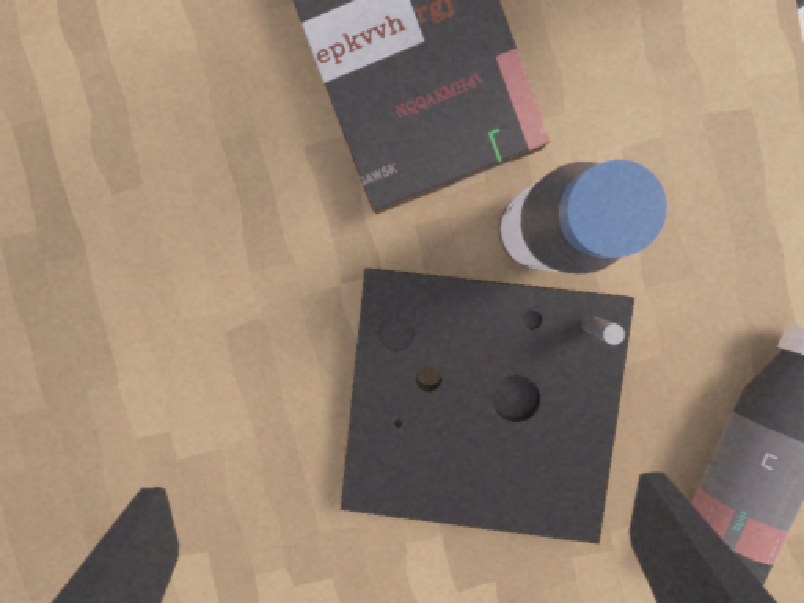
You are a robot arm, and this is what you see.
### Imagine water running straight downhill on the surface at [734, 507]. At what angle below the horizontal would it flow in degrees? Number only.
42

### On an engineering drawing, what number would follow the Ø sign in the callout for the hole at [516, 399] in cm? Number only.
2.6

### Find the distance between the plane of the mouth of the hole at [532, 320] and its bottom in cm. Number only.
0.5

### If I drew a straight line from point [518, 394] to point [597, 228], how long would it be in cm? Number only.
15.6

